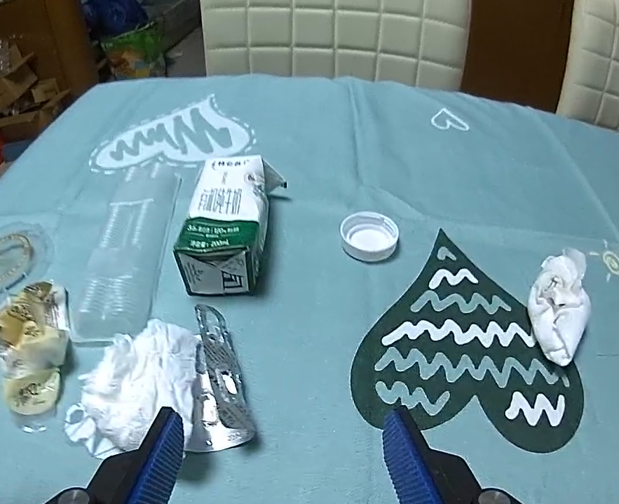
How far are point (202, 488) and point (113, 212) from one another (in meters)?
0.208

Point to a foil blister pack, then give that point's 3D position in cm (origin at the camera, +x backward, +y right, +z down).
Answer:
(220, 387), at (-20.0, -4.3, 6.6)

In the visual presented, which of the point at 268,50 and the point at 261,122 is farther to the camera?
the point at 268,50

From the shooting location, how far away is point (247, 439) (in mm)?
193

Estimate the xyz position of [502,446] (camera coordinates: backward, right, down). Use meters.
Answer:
(-0.195, 0.104, 0.098)

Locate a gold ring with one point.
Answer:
(8, 262)

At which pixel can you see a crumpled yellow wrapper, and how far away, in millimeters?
(30, 347), 199 millimeters

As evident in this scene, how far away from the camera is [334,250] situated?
0.968 feet

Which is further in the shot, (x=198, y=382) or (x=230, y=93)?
(x=230, y=93)

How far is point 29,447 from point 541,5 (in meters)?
2.080

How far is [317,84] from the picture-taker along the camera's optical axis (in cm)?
50.3

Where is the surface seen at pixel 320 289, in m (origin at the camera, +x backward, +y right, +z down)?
(-0.269, 0.007, 0.023)

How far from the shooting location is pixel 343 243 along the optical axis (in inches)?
11.48

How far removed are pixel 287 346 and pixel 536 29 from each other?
193.4 centimetres

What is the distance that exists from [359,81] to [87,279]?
0.400 meters

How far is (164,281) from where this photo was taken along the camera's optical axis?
0.273 metres

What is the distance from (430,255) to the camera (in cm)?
29.3

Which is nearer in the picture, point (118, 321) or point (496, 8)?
point (118, 321)

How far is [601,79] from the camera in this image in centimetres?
56.3

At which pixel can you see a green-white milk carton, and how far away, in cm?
[224, 235], 24.8 cm

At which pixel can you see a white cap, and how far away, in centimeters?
(370, 235), 29.7 centimeters

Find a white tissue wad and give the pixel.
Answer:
(137, 391)

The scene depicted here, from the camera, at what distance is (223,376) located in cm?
20.7
